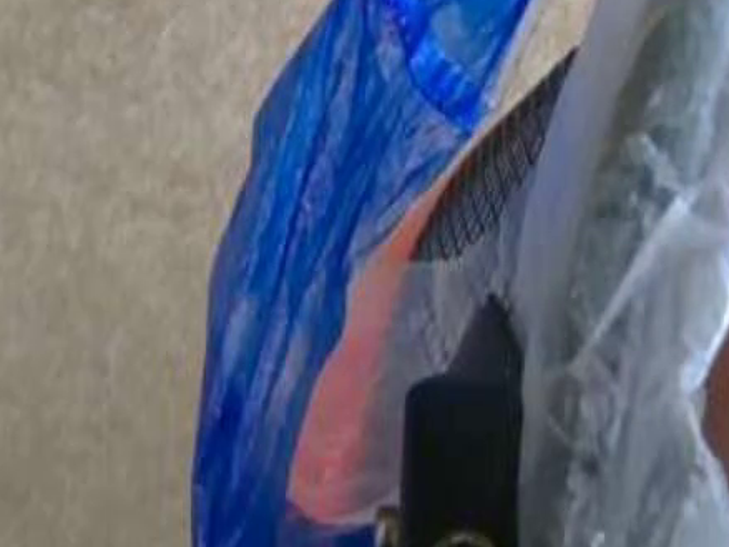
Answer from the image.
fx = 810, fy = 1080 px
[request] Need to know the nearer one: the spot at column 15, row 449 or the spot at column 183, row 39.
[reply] The spot at column 15, row 449.
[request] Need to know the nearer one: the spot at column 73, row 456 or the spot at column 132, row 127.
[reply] The spot at column 73, row 456.
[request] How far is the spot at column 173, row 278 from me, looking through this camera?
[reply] Depth: 486 millimeters.
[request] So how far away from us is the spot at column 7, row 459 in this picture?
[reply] It's 424 millimeters away.
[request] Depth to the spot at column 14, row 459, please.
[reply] Looks like 425 millimeters.
